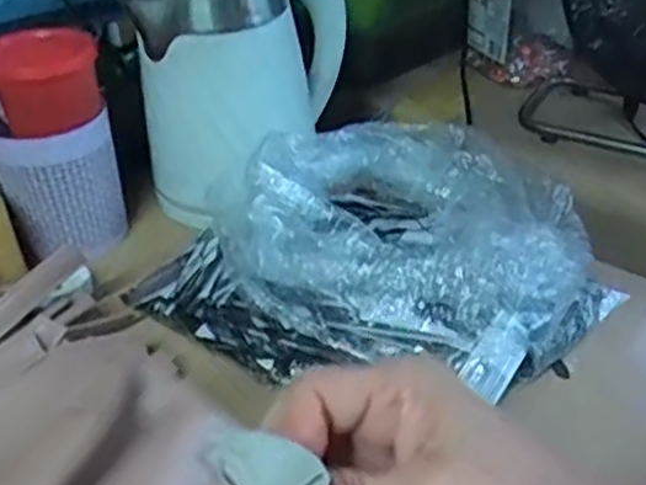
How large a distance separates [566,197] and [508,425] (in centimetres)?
33.8

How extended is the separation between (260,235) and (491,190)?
200mm

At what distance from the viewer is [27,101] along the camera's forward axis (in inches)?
24.26

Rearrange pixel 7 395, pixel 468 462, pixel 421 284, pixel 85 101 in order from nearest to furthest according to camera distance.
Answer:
pixel 468 462 < pixel 7 395 < pixel 421 284 < pixel 85 101

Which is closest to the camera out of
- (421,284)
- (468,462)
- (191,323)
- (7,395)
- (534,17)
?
(468,462)

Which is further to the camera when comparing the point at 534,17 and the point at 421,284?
the point at 534,17

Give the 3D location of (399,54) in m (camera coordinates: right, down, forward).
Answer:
(0.093, -0.229, 0.959)

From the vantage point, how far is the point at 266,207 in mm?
513

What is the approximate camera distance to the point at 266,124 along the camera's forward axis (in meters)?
0.654

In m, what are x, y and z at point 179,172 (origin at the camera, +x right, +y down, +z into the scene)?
(-0.121, -0.059, 0.690)

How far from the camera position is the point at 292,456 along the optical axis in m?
0.241

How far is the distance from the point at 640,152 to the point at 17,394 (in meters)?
0.660

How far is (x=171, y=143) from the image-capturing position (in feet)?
2.215

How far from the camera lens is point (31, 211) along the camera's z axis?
2.142ft

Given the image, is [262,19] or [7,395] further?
[262,19]

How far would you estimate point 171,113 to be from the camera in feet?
2.160

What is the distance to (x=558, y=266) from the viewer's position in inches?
19.13

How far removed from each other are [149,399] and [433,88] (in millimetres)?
645

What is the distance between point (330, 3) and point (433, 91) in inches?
11.14

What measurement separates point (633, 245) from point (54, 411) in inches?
24.46

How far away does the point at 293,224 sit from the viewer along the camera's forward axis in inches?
19.90

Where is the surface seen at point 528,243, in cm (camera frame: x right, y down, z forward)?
(13.3, 0.0, 49.8)
